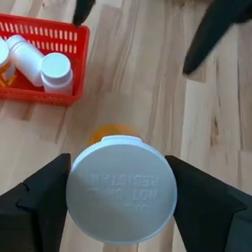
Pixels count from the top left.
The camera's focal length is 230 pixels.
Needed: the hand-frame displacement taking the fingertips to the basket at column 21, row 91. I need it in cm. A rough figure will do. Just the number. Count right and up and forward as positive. [-11, +0, +19]
